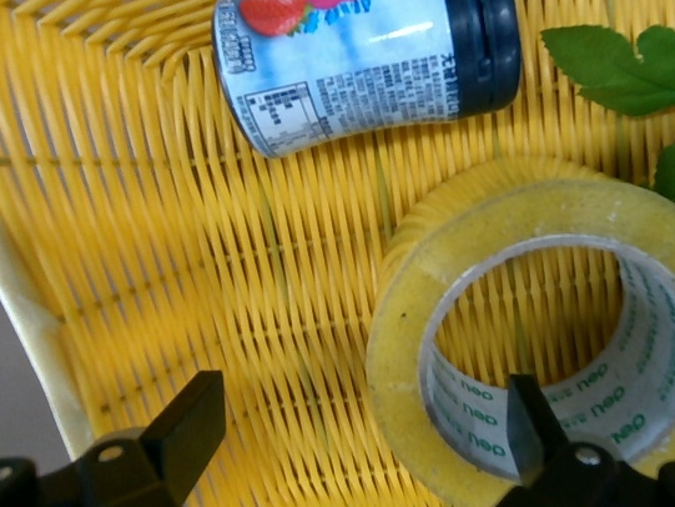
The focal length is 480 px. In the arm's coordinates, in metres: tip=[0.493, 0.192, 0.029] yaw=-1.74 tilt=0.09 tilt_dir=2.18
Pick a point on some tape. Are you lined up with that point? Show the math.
Tape: pixel (664, 393)
Where the gripper would land: (370, 385)
Error right in the picture: about 0.093 m
Error up in the picture: about 0.004 m
Picture right, in the arm's axes = (cos(yaw), sin(yaw)) = (cos(-1.74), sin(-1.74)) = (-0.168, -0.986)
Picture up, in the arm's axes = (-sin(yaw), cos(yaw)) = (0.986, -0.168)
Move = error right * picture right + error up * picture up = 0.093 * (-0.168, -0.986) + 0.004 * (0.986, -0.168) = (-0.012, -0.092) m
New position = tip + move = (0.493, 0.192) + (-0.012, -0.092) = (0.481, 0.100) m
Length of the move = sqrt((-0.012)^2 + (-0.092)^2) = 0.093 m
Lined up (within 0.02 m)? 0.093 >= 0.02, so no
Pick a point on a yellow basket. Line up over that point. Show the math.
Yellow basket: pixel (181, 254)
Where the gripper would land: (370, 385)
Error right in the picture: about -0.073 m
Error up in the picture: about 0.040 m
Picture right, in the arm's axes = (cos(yaw), sin(yaw)) = (cos(-1.74), sin(-1.74)) = (-0.168, -0.986)
Picture up, in the arm's axes = (-sin(yaw), cos(yaw)) = (0.986, -0.168)
Move = error right * picture right + error up * picture up = -0.073 * (-0.168, -0.986) + 0.040 * (0.986, -0.168) = (0.052, 0.065) m
New position = tip + move = (0.493, 0.192) + (0.052, 0.065) = (0.545, 0.257) m
Length of the move = sqrt(0.052^2 + 0.065^2) = 0.083 m
Lined up to begin with (within 0.02 m)? 0.083 >= 0.02, so no
